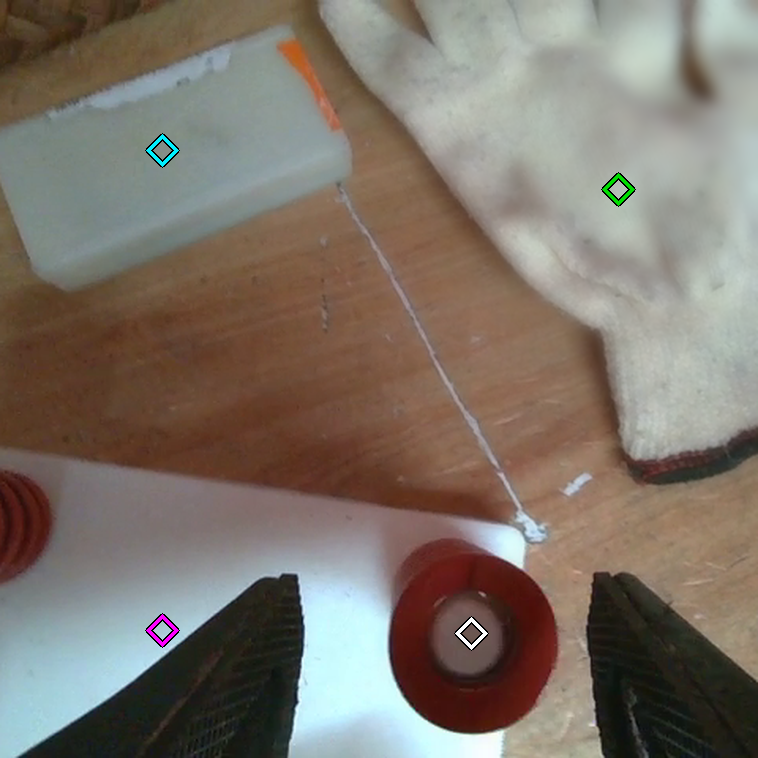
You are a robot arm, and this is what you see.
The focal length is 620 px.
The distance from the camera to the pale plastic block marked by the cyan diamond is 17.9 cm.
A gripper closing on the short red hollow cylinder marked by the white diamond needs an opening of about 2.9 cm.
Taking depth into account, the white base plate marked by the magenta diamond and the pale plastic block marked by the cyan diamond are 13.4 cm apart.
